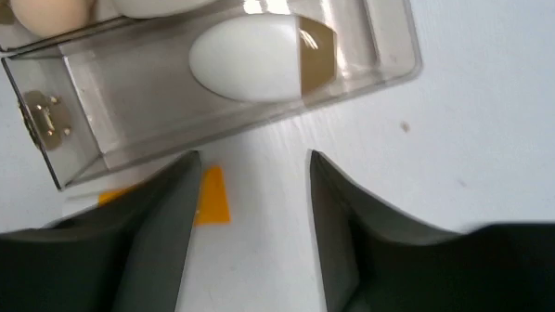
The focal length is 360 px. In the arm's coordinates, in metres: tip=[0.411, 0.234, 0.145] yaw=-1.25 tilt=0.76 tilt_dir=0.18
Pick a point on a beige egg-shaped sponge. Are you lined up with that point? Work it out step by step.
Beige egg-shaped sponge: pixel (48, 4)
Going straight down, the gripper lands at: (239, 117)
Gap right in the picture ≈ -0.108 m
Gap up in the picture ≈ 0.071 m
Picture right, in the arm's axes = (cos(yaw), sin(yaw)) = (cos(-1.25), sin(-1.25)) = (0.315, -0.949)
Picture up, in the arm's axes = (-sin(yaw), cos(yaw)) = (0.949, 0.315)
Move = gap right × picture right + gap up × picture up = -0.108 × (0.315, -0.949) + 0.071 × (0.949, 0.315) = (0.033, 0.125) m
Target = tip + move = (0.411, 0.234) + (0.033, 0.125) = (0.444, 0.359) m
Length of the move = √(0.033² + 0.125²) = 0.129 m
Lined up (within 0.02 m)? 0.129 ≥ 0.02, so no
